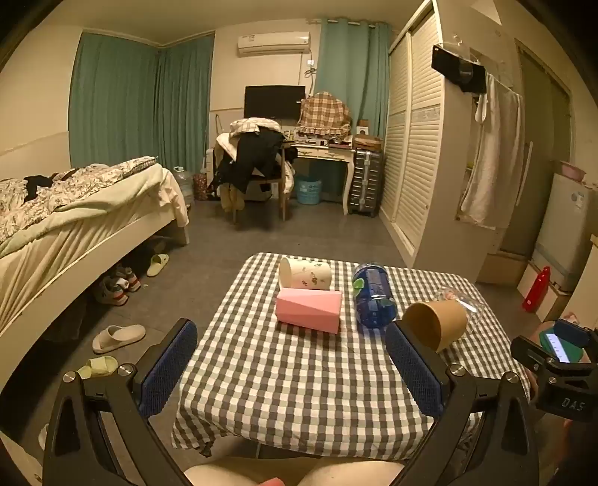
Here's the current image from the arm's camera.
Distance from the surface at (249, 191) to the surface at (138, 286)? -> 64.4 in
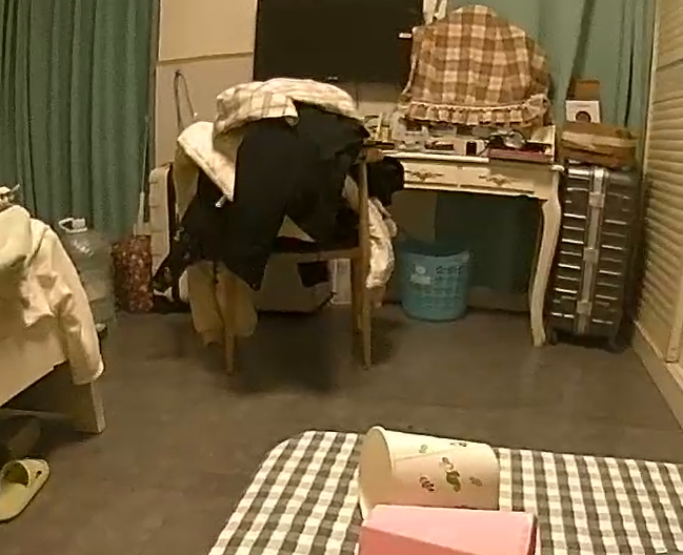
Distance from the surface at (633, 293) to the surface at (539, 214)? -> 20.1 in
